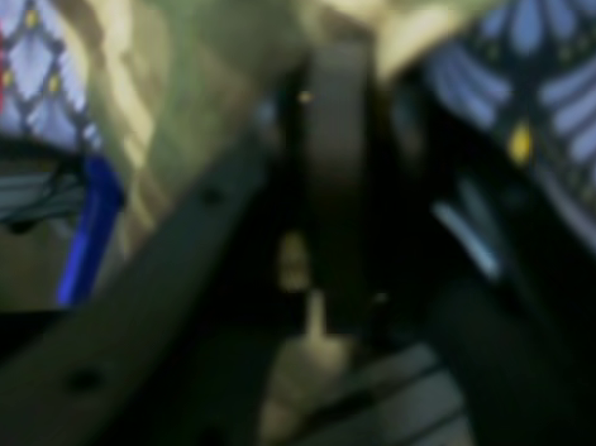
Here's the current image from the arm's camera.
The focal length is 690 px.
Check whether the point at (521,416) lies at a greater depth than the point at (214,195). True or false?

False

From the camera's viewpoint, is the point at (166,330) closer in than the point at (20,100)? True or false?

True

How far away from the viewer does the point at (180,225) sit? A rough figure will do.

Roughly 3 inches

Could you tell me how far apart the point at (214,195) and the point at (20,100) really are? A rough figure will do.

Roughly 7 inches

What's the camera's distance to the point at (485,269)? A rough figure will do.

Roughly 3 inches

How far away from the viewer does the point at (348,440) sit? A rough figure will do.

Roughly 12 inches

